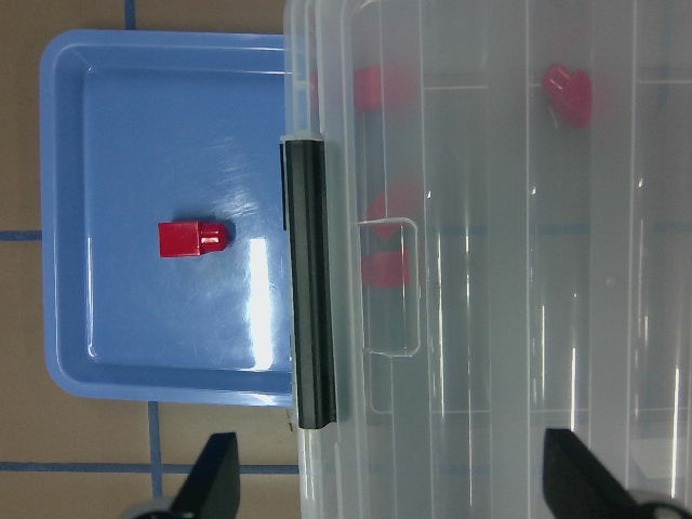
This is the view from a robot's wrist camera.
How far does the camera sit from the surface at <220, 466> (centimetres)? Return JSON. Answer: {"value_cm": 12.6}
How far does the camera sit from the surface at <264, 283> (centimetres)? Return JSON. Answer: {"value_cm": 47.9}
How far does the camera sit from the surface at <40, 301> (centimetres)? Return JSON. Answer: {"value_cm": 48.7}
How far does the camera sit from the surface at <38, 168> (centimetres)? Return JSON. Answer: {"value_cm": 47.3}
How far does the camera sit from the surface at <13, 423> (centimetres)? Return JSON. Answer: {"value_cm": 50.2}
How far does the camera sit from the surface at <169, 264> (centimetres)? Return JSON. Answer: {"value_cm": 47.9}
